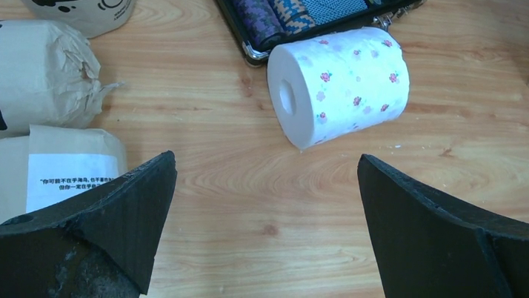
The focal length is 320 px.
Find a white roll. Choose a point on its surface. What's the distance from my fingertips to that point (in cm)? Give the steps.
Where the fingertips would meet: pixel (266, 160), depth ≈ 14.9 cm
White roll: pixel (338, 79), depth ≈ 30.2 cm
Ahead = object depth - fingertip depth = 30.2 - 14.9 = 15.3 cm
Right of the fingertips ≈ 6.7 cm
Down from the fingertips ≈ -5.8 cm
Total distance = √(ahead² + right² + down²) = √(15.3² + 6.7² + (-5.8)²) = 17.7 cm
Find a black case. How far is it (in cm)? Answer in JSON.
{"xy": [378, 15], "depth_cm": 42.4}
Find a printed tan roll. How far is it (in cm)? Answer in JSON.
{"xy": [35, 168], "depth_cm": 21.4}
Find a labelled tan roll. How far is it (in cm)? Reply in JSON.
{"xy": [24, 66], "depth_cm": 24.0}
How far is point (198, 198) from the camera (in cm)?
33.8
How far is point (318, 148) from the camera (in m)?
0.387
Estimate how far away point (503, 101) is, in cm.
48.2
